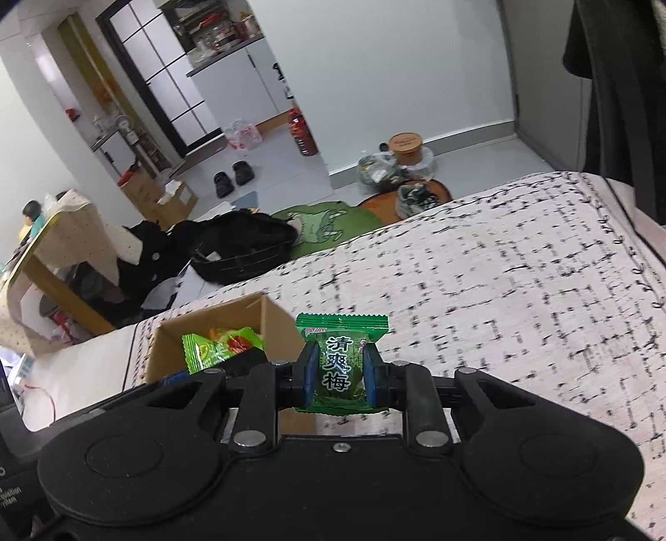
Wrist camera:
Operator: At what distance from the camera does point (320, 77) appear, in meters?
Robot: 1.032 m
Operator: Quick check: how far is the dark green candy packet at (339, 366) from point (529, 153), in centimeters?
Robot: 138.5 cm
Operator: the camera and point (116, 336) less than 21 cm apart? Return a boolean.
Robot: false
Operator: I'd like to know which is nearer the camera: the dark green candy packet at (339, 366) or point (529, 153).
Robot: the dark green candy packet at (339, 366)
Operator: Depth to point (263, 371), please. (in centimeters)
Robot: 8.7 cm
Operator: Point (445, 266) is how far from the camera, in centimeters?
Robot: 33.5 cm
